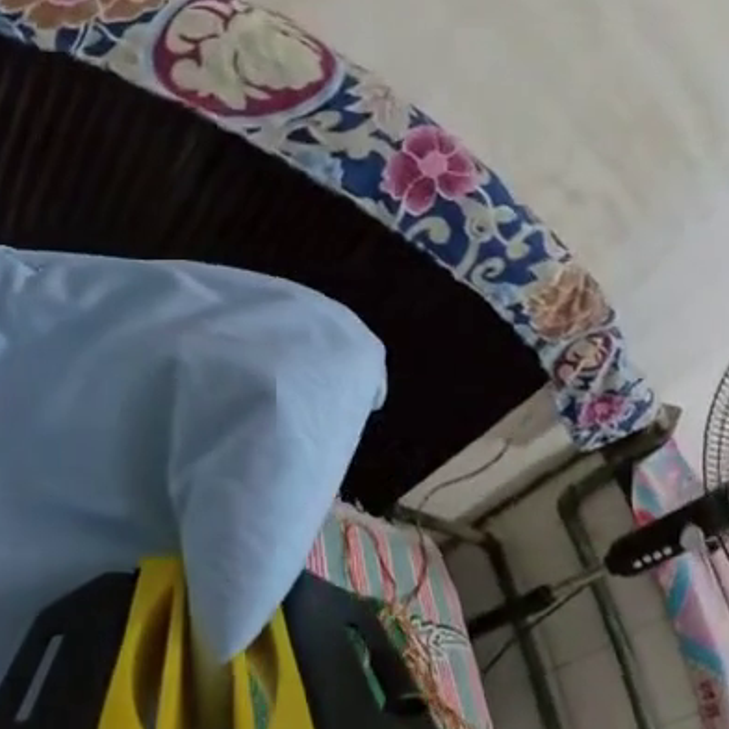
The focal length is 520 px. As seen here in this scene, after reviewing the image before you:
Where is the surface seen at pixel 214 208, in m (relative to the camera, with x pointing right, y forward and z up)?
(-0.184, 0.680, 0.213)

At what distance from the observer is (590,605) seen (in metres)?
1.297

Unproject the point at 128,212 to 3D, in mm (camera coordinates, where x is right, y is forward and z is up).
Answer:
(-284, 638, 213)

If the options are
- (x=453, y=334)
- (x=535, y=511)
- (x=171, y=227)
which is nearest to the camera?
(x=171, y=227)

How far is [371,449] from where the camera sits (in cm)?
107.2

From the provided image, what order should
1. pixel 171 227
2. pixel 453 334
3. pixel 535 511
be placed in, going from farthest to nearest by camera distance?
pixel 535 511
pixel 453 334
pixel 171 227

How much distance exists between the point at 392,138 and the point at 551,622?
1.286 metres

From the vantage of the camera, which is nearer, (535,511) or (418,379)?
(418,379)

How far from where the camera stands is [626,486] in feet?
4.663

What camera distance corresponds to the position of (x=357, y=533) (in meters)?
0.992

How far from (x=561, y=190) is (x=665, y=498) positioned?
37.56 inches

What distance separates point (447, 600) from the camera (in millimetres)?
1069

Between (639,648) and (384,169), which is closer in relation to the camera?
(384,169)

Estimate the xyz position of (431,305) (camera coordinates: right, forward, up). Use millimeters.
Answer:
(109, 883, 99)

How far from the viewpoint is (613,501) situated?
1444 mm

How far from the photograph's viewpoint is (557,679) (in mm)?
1265

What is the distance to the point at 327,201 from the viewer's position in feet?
2.380

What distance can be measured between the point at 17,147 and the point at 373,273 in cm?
51.2

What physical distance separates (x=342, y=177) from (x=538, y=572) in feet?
4.173

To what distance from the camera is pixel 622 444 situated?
1438mm

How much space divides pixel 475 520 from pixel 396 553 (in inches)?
28.41

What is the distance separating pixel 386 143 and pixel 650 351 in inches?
36.80

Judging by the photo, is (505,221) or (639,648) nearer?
(505,221)
